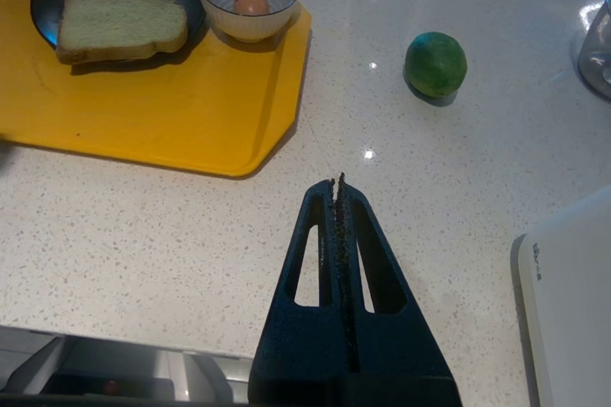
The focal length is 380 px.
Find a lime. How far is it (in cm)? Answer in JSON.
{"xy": [435, 57], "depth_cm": 41.8}
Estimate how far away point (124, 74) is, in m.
0.43
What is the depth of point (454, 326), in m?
0.35
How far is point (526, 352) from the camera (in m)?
0.34
